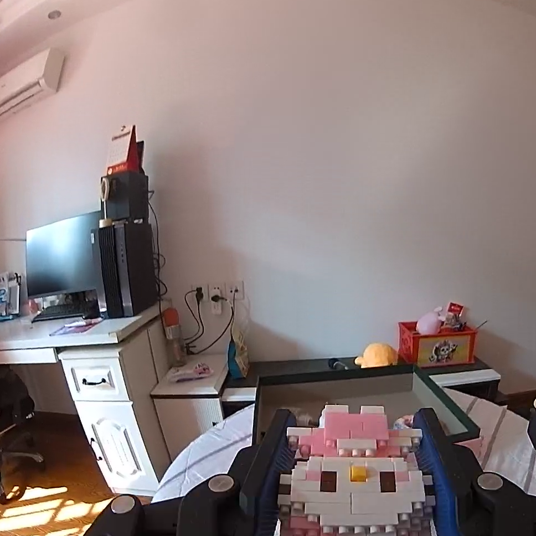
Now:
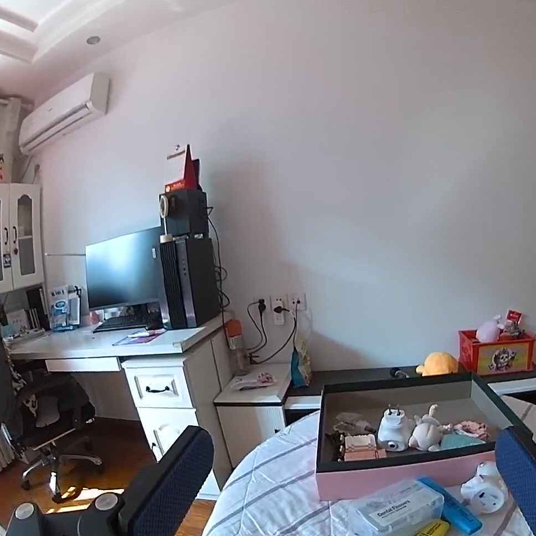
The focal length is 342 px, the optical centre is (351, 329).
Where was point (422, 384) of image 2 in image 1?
[362, 376]
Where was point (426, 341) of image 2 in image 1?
[365, 332]
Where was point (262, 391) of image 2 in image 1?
[198, 382]
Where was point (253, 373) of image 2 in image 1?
[190, 364]
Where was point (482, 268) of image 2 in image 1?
[424, 260]
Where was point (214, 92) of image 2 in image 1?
[165, 73]
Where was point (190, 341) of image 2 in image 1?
[126, 330]
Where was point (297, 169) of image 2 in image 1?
[241, 154]
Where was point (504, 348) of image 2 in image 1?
[445, 340]
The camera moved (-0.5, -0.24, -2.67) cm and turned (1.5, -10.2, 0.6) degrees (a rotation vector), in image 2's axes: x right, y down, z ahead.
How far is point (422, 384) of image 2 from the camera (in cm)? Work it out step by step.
Same point in image 1: (362, 376)
Lens distortion: small
Without the rotation = (362, 376) rotated by (-1.5, 10.2, -0.6) degrees = (425, 386)
Parallax in x = 425 - 422 = 3 px, too small to triangulate
Depth by eye ≈ 60.5 cm
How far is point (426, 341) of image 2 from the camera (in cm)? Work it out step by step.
Same point in image 1: (365, 332)
Lens distortion: small
Without the rotation = (365, 332) rotated by (-1.5, 10.2, -0.6) degrees = (427, 341)
Parallax in x = 427 - 426 = 1 px, too small to triangulate
Depth by eye ≈ 164.1 cm
